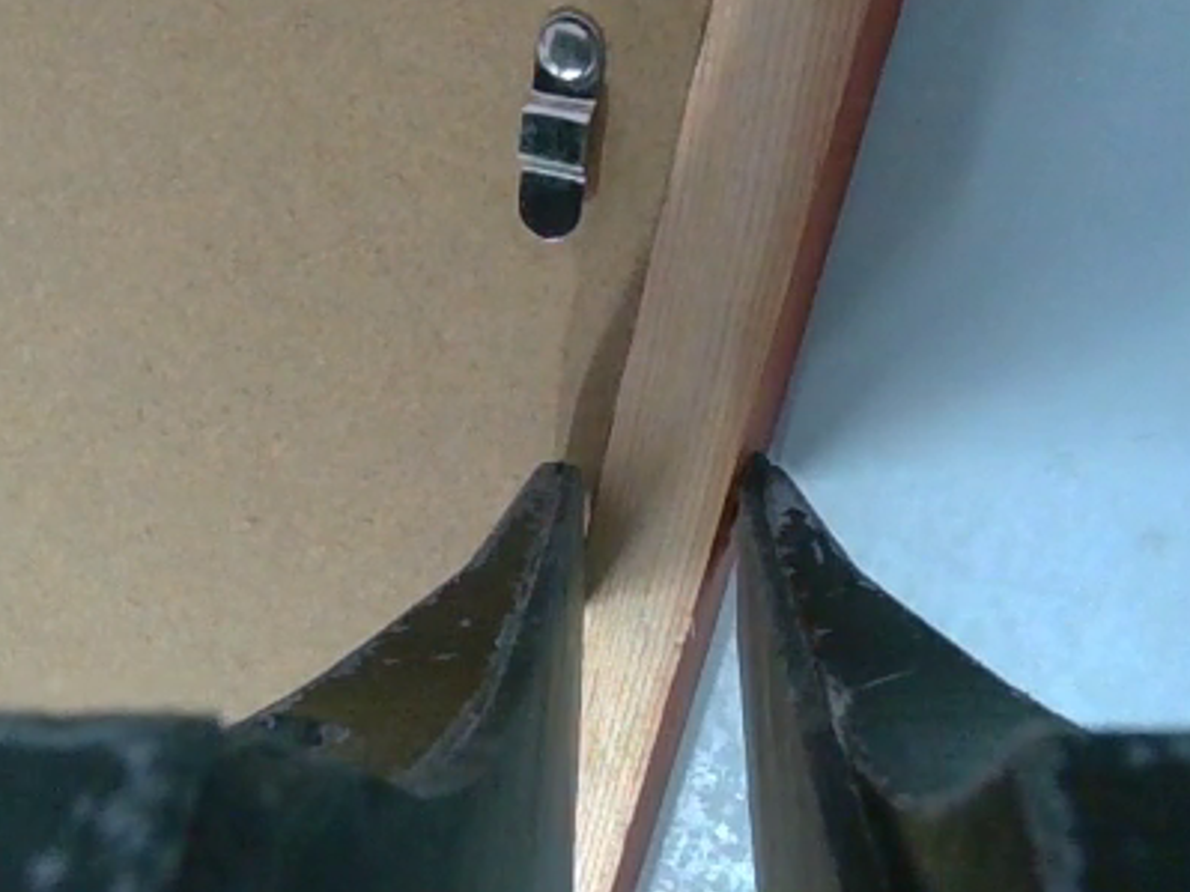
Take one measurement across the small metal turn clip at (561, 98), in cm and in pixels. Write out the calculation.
Actual span ≈ 2.5 cm
Endpoints: (543, 236), (574, 11)
Span in pixels = sqrt((574 - 543)^2 + (236 - 11)^2) = 227 px
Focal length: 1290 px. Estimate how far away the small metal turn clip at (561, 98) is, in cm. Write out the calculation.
Depth = focal length * actual span / span in pixels = 1290 * 2.5 / 227 = 14.2 cm
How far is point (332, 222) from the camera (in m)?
0.157
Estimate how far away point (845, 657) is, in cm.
9.0
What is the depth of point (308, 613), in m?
0.185
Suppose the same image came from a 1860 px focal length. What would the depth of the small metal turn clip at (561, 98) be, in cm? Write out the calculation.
Depth = focal length * actual span / span in pixels = 1860 * 2.5 / 227 = 20.5 cm
